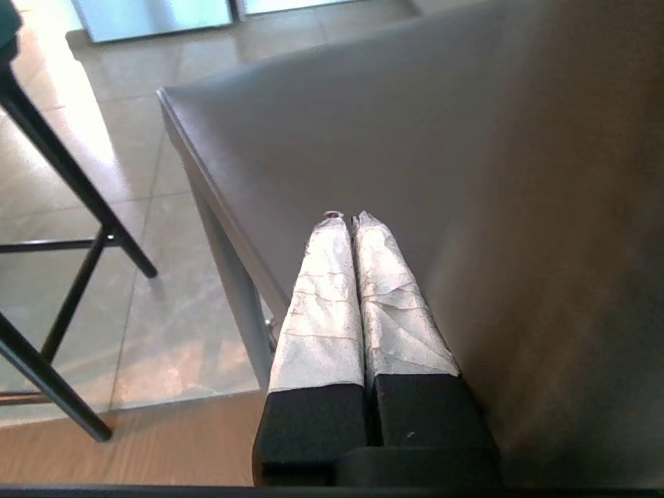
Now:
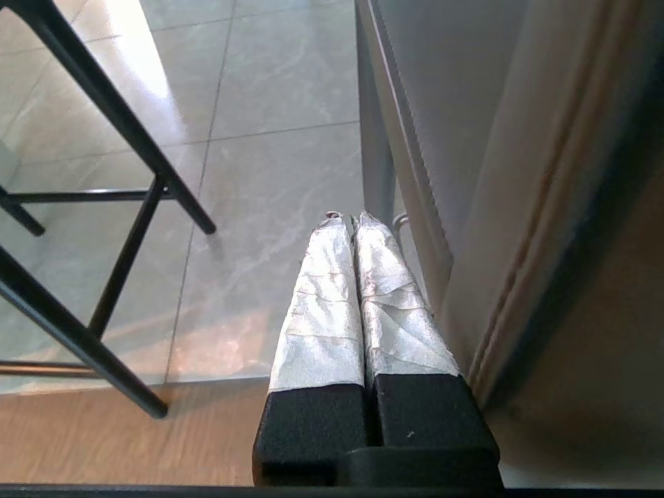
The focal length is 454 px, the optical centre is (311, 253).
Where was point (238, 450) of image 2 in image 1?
[178, 468]
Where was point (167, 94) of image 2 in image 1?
[112, 158]
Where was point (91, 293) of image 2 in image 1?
[37, 335]
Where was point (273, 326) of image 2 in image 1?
[208, 354]
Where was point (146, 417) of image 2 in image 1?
[91, 442]
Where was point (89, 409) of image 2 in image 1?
[35, 440]
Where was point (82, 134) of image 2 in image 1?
[30, 194]
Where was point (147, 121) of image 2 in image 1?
[93, 181]
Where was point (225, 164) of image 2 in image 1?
[166, 217]
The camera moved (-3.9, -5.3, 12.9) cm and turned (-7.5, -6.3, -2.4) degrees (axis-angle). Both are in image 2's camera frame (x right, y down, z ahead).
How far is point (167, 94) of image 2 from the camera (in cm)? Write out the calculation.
Match in image 1: (112, 158)
Lens distortion: small
Corrected for the turn = (112, 158) rotated by (7.5, 6.3, 2.4) degrees = (168, 92)
Disparity in y = 92 - 94 = -2 px, too small to triangulate
Depth by eye ≈ 123.5 cm
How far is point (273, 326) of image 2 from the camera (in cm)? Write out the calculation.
Match in image 1: (208, 354)
Lens distortion: small
Corrected for the turn = (208, 354) rotated by (7.5, 6.3, 2.4) degrees = (258, 289)
Disparity in y = 289 - 326 = -37 px
Pixels from centre = 289 - 253 = 36 px
Depth = (focal length · move down - pixels from centre · move ahead) / disparity = (454 · (-5.3) - 36 · 12.9) / (-37) = (-2406.2 - 464.4) / (-37) = -2870.6 / (-37) = 77.6 cm
